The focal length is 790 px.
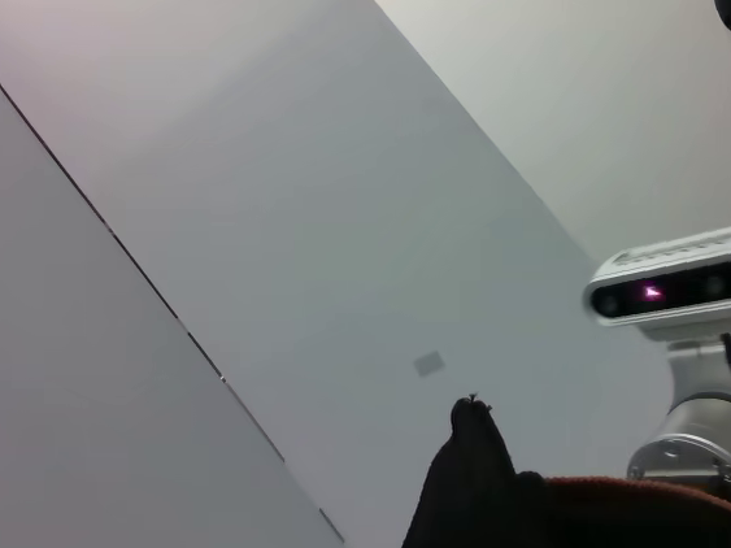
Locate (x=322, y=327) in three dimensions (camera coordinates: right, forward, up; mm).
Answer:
(-48, 878, -60)

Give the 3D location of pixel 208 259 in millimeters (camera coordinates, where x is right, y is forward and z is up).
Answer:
(-181, 913, 17)

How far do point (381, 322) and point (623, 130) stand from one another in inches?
12.71

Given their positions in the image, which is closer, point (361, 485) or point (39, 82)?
point (361, 485)

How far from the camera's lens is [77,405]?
0.70m

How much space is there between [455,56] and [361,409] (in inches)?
15.67

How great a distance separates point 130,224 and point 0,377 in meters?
0.33

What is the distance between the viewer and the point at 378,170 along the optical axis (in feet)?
2.86

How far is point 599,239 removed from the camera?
814 millimetres

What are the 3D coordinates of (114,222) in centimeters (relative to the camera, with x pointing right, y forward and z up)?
(-29.6, 94.0, 6.1)

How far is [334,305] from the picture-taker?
87.6 centimetres

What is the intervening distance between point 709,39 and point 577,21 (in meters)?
0.13

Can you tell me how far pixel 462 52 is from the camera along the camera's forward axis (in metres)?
0.86

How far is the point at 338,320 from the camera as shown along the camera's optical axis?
0.87 meters

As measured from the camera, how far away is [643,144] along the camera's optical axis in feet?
2.65

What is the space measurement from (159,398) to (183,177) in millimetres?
267

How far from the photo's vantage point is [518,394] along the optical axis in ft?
2.71

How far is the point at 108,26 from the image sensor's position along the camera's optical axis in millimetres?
955

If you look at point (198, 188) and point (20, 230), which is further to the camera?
point (198, 188)

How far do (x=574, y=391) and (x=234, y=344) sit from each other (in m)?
0.38

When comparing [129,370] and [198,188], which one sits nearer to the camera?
[129,370]
